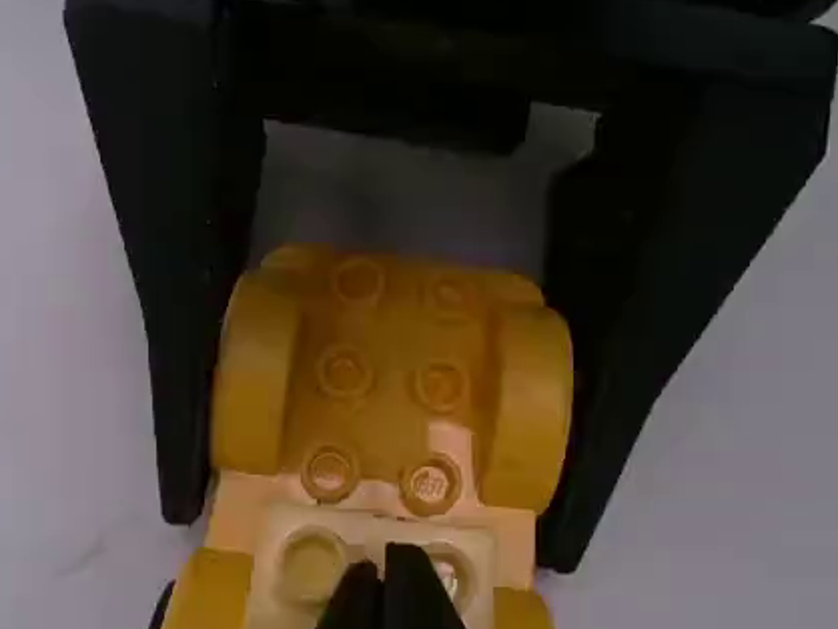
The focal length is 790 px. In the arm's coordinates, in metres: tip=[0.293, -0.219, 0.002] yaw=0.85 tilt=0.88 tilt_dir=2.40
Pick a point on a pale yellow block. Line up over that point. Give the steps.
Pale yellow block: at (313, 567)
Spot straight below the gripper: (381, 616)
Error right in the picture: about -0.010 m
Error up in the picture: about 0.005 m
Picture right, in the arm's axes = (cos(yaw), sin(yaw)) = (cos(0.85), sin(0.85)) = (0.660, 0.751)
Picture up, in the arm's axes = (-sin(yaw), cos(yaw)) = (-0.751, 0.660)
Move = error right * picture right + error up * picture up = -0.010 * (0.660, 0.751) + 0.005 * (-0.751, 0.660) = (-0.010, -0.004) m
Target = tip + move = (0.293, -0.219) + (-0.010, -0.004) = (0.283, -0.223) m
Length of the move = sqrt((-0.010)^2 + (-0.004)^2) = 0.011 m
Lined up to begin with (within 0.02 m)? 0.011 < 0.02, so yes
